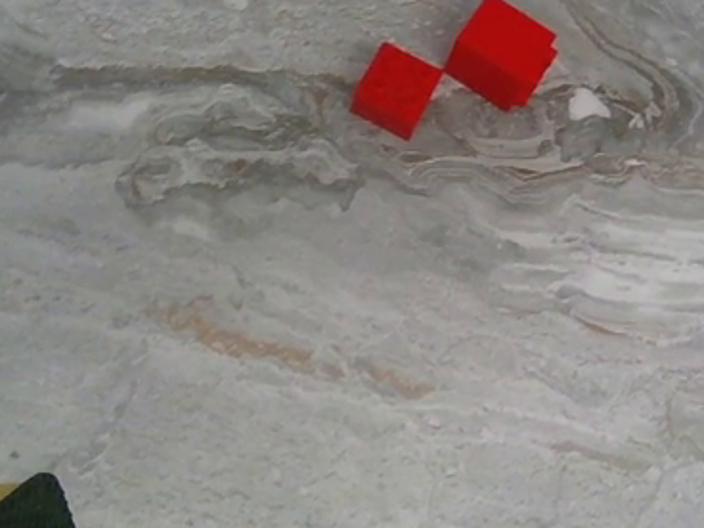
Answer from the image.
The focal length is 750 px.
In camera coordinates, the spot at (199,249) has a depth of 33.3 cm.
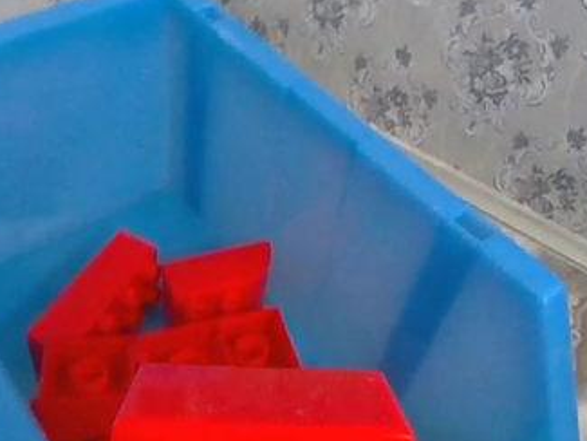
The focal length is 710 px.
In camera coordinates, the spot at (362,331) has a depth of 27.8 cm.
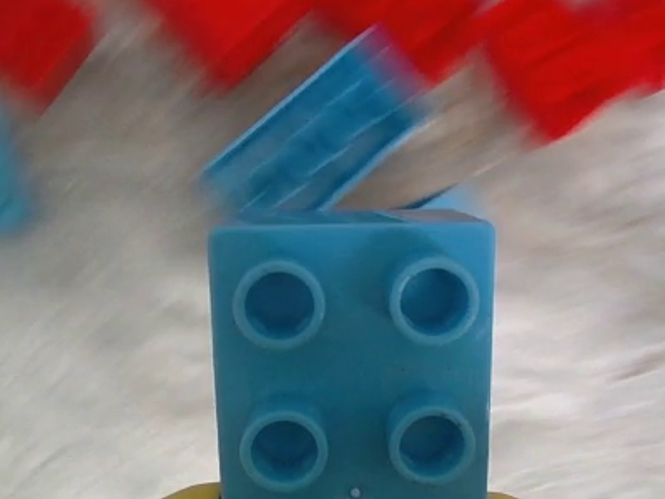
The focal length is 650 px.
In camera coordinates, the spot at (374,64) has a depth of 19.5 cm.
